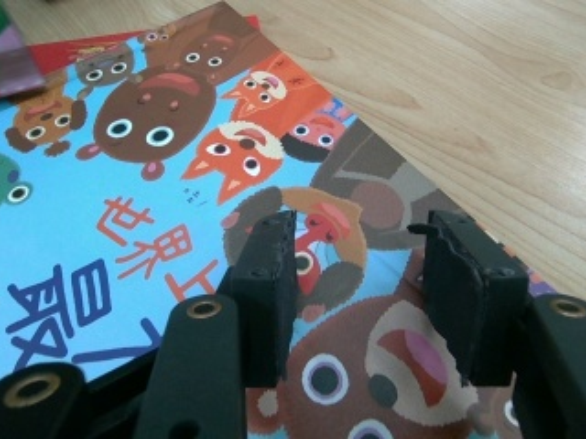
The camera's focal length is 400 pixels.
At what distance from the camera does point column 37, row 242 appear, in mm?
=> About 127mm.
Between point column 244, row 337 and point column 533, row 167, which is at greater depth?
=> Point column 533, row 167.
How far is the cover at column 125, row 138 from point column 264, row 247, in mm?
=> About 93mm.
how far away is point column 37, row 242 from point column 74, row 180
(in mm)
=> About 23mm.
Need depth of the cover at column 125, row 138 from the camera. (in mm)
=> About 146mm.
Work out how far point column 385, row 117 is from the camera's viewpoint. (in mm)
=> About 169mm.
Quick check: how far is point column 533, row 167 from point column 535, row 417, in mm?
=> About 118mm.
